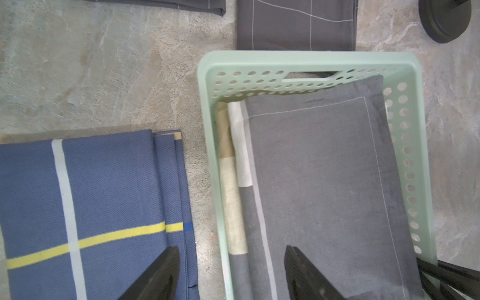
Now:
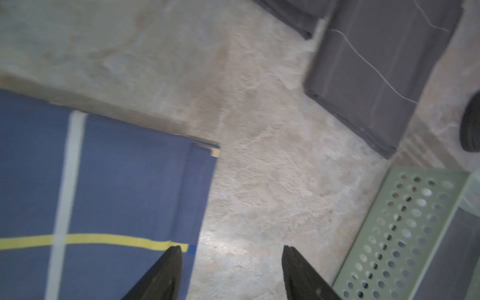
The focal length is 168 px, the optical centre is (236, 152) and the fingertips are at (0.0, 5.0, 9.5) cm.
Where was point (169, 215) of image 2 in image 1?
[155, 199]
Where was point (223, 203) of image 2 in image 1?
[203, 178]
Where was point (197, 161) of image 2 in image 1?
[164, 147]
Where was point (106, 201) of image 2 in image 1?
[100, 204]
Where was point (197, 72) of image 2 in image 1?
[140, 78]
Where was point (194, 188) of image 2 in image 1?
[170, 170]
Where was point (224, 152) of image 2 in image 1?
[186, 133]
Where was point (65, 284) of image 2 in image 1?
[89, 284]
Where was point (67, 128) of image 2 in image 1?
[52, 155]
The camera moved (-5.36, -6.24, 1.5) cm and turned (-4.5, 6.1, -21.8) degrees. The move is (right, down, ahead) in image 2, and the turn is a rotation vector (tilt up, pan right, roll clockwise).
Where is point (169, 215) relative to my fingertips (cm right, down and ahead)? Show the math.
In image 1: (155, 199)
Lens distortion: small
Without the rotation = (155, 199) rotated by (4.5, -6.1, 21.8) degrees = (123, 150)
Parallax in y = 150 - 215 = -65 px
Pixels from centre = 150 - 152 = -2 px
Depth = (focal length * move down - pixels from centre * move ahead) / parallax = (168 * (-6.24) - (-2) * 1.5) / (-65) = (-1048.32 - (-3)) / (-65) = -1045.32 / (-65) = 16.1 cm
Right of the camera ~ -6.4 cm
Down from the camera ~ 5.6 cm
Offset = (right, down, depth) - fingertips = (-6.4, 5.6, 16.1) - (0.0, 5.0, 9.5) = (-6.4, 0.6, 6.6) cm
Between the fingers? no
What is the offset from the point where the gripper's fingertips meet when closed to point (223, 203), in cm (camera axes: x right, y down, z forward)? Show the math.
In image 1: (203, 178)
Lens distortion: small
Without the rotation = (203, 178) rotated by (4.5, -6.1, 21.8) degrees = (180, 148)
Parallax in y = 148 - 203 = -55 px
Pixels from centre = 148 - 152 = -4 px
Depth = (focal length * move down - pixels from centre * move ahead) / parallax = (168 * (-6.24) - (-4) * 1.5) / (-55) = (-1048.32 - (-6)) / (-55) = -1042.32 / (-55) = 19.0 cm
Right of the camera ~ -1.4 cm
Down from the camera ~ 5.4 cm
Offset = (right, down, depth) - fingertips = (-1.4, 5.4, 19.0) - (0.0, 5.0, 9.5) = (-1.4, 0.4, 9.5) cm
Between the fingers? no
